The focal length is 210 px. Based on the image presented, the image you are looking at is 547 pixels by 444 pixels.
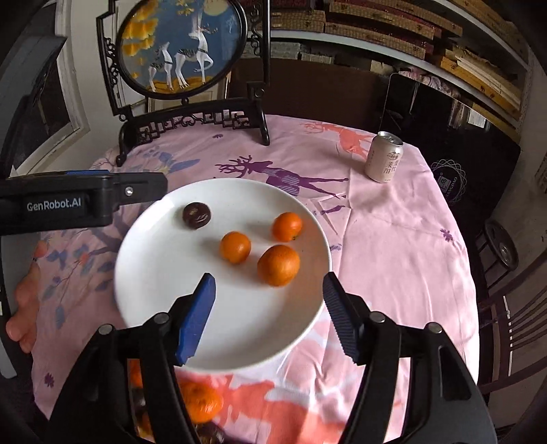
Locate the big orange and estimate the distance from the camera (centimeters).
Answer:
(279,265), 20.5 centimeters

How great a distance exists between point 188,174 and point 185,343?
34.4 centimetres

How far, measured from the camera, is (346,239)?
0.891ft

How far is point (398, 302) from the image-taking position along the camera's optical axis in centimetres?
20.9

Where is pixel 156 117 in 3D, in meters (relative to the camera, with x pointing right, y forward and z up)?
(-0.282, 0.415, 0.260)

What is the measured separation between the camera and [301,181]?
13.81 inches

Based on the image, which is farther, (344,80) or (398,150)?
(344,80)

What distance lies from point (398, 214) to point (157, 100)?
59.70 inches

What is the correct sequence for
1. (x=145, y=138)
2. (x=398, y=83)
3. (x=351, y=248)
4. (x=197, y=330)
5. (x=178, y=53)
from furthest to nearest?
(x=398, y=83) > (x=145, y=138) > (x=178, y=53) > (x=351, y=248) > (x=197, y=330)

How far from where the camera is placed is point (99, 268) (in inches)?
8.98

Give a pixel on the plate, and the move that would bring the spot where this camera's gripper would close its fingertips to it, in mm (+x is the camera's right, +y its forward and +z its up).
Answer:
(164,273), offset (-131, 101, -26)

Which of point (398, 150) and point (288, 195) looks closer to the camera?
point (288, 195)

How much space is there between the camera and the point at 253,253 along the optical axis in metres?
0.253

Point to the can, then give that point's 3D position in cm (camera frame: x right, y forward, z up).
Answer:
(385, 157), at (20.7, 32.8, 11.8)

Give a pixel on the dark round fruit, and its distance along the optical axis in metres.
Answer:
(197, 214), 0.267 metres

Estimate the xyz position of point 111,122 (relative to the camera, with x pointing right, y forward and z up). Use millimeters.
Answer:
(-1053, 979, 666)

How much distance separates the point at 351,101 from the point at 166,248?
104.8 cm

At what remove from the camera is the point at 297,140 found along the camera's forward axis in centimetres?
46.2

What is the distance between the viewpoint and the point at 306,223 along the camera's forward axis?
0.840 ft

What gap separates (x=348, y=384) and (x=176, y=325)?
0.185 metres

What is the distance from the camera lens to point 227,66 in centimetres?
36.6
